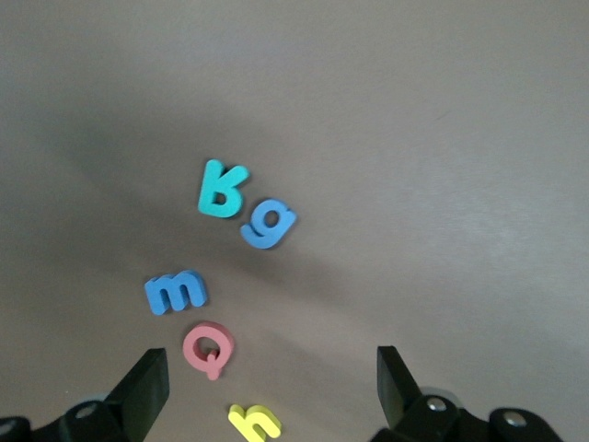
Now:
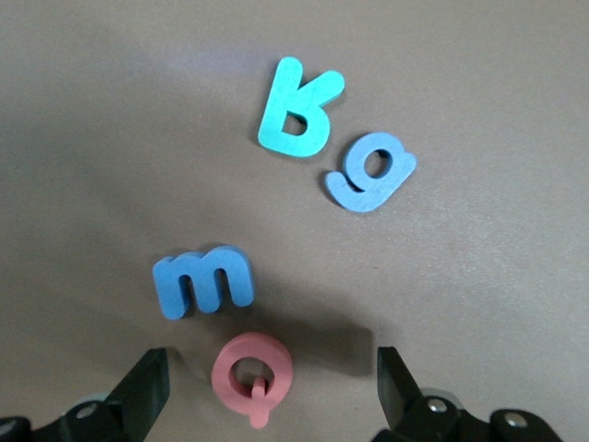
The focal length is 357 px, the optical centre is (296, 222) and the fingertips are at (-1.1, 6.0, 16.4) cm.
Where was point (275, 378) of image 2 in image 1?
[221, 349]
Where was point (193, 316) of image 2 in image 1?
[170, 312]
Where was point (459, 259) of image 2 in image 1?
[334, 274]
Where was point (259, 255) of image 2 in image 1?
[207, 274]
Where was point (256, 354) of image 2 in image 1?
[208, 335]
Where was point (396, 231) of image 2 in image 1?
[289, 258]
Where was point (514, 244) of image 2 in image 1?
[373, 264]
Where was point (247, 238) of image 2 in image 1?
[199, 264]
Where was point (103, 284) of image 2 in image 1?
[117, 295]
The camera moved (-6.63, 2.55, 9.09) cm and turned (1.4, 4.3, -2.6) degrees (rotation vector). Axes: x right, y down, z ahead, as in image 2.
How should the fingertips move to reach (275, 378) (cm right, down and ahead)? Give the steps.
Same point in image 1: (221, 349)
Lens distortion: small
Corrected for the turn = (221, 349) rotated by (-1.4, -4.3, 2.6) degrees = (186, 357)
Shift in x = 186 - 275 = -89 px
Pixels from centre = 186 - 296 = -110 px
Depth = (focal length * move right - pixels from centre * move ahead) / shift = (357 * (-6.63) - (-110) * 9.09) / (-89) = (-2366.91 - (-999.9)) / (-89) = -1367.01 / (-89) = 15.4 cm
Right of the camera = (x - centre x) * depth / focal length = (275 - 296) * 15.4 / 357 = -0.9 cm
Down from the camera = (y - centre y) * depth / focal length = (378 - 222) * 15.4 / 357 = 6.7 cm
Offset = (right, down, depth) - fingertips = (-0.9, 6.7, 15.4) - (-1.1, 6.0, 16.4) = (0.2, 0.7, -1.0) cm
Between the fingers? yes
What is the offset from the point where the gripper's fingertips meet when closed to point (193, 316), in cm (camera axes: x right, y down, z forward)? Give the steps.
Same point in image 1: (170, 312)
Lens distortion: small
Corrected for the turn = (170, 312) rotated by (-1.4, -4.3, 2.6) degrees = (134, 318)
Shift in x = 134 - 193 = -59 px
Pixels from centre = 134 - 296 = -162 px
Depth = (focal length * move right - pixels from centre * move ahead) / shift = (357 * (-6.63) - (-162) * 9.09) / (-59) = (-2366.91 - (-1472.58)) / (-59) = -894.33 / (-59) = 15.2 cm
Right of the camera = (x - centre x) * depth / focal length = (193 - 296) * 15.2 / 357 = -4.4 cm
Down from the camera = (y - centre y) * depth / focal length = (316 - 222) * 15.2 / 357 = 4.0 cm
Offset = (right, down, depth) - fingertips = (-4.4, 4.0, 15.2) - (-1.1, 6.0, 16.4) = (-3.3, -2.0, -1.2) cm
Between the fingers? no
